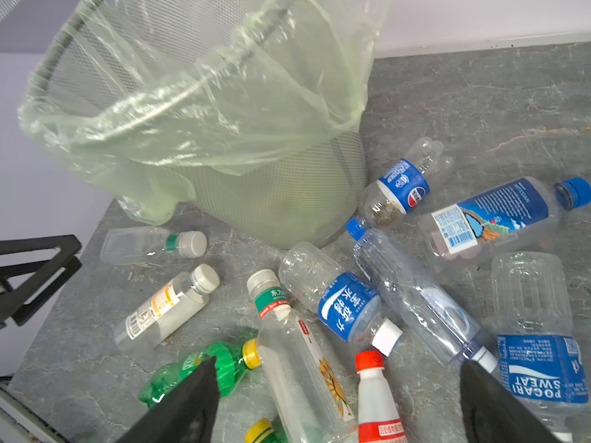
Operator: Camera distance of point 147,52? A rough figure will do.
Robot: 14 inches
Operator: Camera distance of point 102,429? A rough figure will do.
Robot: 18 inches
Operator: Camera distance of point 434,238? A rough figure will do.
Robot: 11 inches
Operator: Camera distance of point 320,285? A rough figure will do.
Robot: 13 inches
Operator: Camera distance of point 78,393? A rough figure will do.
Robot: 20 inches
